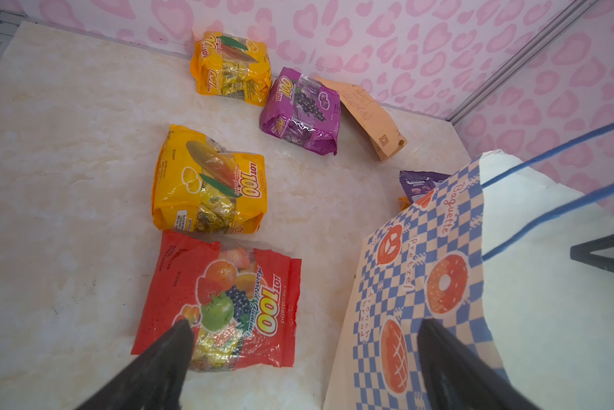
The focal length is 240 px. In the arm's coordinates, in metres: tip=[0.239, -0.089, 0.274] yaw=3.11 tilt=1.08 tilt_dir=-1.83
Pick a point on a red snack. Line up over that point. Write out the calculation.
Red snack: pixel (245, 317)
Where the gripper would land: (226, 351)
Error right in the image ≈ 0.015 m
Error up in the image ≈ 0.031 m
Image right, in the arm's axes = (cos(yaw), sin(yaw)) = (cos(3.11), sin(3.11)) = (-1.000, 0.032)
Image up, in the arm's axes = (-sin(yaw), cos(yaw)) = (-0.032, -1.000)
Move = error right · image right + error up · image up = 0.015 · (-1.000, 0.032) + 0.031 · (-0.032, -1.000) = (-0.016, -0.031) m
New position = tip + move = (0.239, -0.089) + (-0.016, -0.031) = (0.223, -0.120) m
Distance to move = √((-0.016)² + (-0.031)²) = 0.035 m
Already lined up (within 0.02 m)? 0.035 ≥ 0.02, so no
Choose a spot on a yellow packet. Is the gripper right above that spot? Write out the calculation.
Yellow packet: pixel (209, 190)
Where the gripper would land: (226, 351)
Error right in the image ≈ -0.051 m
Error up in the image ≈ 0.170 m
Image right, in the arm's axes = (cos(yaw), sin(yaw)) = (cos(3.11), sin(3.11)) = (-1.000, 0.032)
Image up, in the arm's axes = (-sin(yaw), cos(yaw)) = (-0.032, -1.000)
Move = error right · image right + error up · image up = -0.051 · (-1.000, 0.032) + 0.170 · (-0.032, -1.000) = (0.046, -0.172) m
New position = tip + move = (0.239, -0.089) + (0.046, -0.172) = (0.285, -0.261) m
Distance to move = √(0.046² + (-0.172)²) = 0.178 m
Lined up (within 0.02 m)? 0.178 ≥ 0.02, so no
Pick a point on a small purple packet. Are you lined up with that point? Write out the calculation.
Small purple packet: pixel (302, 111)
Where the gripper would land: (226, 351)
Error right in the image ≈ 0.084 m
Error up in the image ≈ 0.381 m
Image right, in the arm's axes = (cos(yaw), sin(yaw)) = (cos(3.11), sin(3.11)) = (-1.000, 0.032)
Image up, in the arm's axes = (-sin(yaw), cos(yaw)) = (-0.032, -1.000)
Move = error right · image right + error up · image up = 0.084 · (-1.000, 0.032) + 0.381 · (-0.032, -1.000) = (-0.096, -0.378) m
New position = tip + move = (0.239, -0.089) + (-0.096, -0.378) = (0.143, -0.467) m
Distance to move = √((-0.096)² + (-0.378)²) = 0.390 m
Lined up (within 0.02 m)? 0.390 ≥ 0.02, so no
